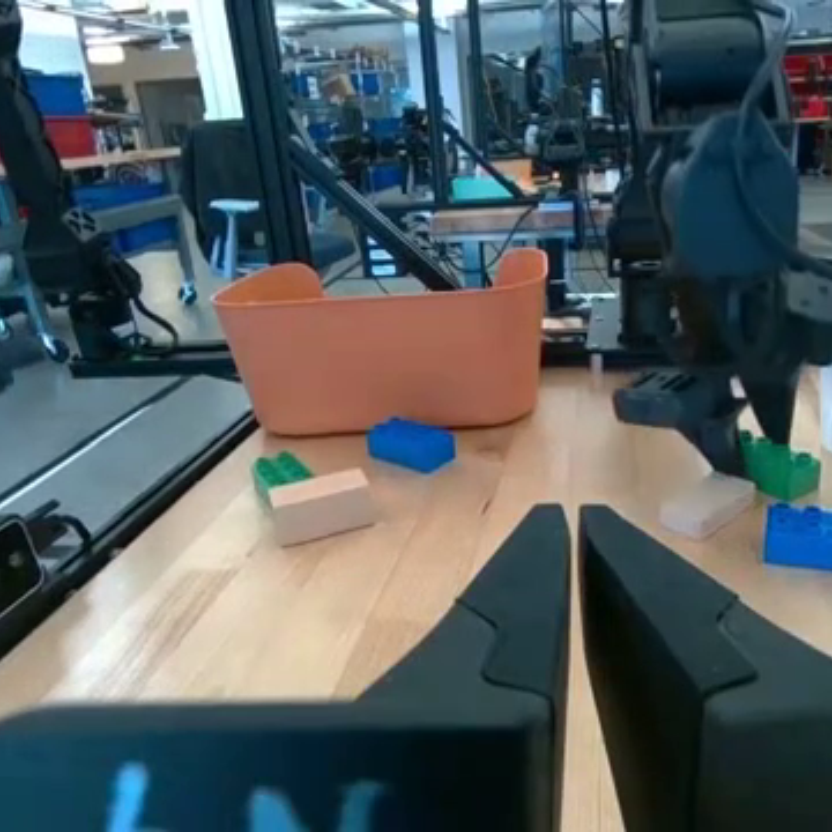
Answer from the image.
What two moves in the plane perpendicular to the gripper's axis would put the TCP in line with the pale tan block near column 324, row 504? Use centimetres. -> 12.4 cm left, 16.2 cm down
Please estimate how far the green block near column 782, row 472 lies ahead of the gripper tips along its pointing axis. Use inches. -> approximately 12.8 in
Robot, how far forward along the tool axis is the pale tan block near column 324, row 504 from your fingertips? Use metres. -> approximately 0.318 m
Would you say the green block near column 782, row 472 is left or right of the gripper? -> right
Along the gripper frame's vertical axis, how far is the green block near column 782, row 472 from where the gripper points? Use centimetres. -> 14.3 cm down
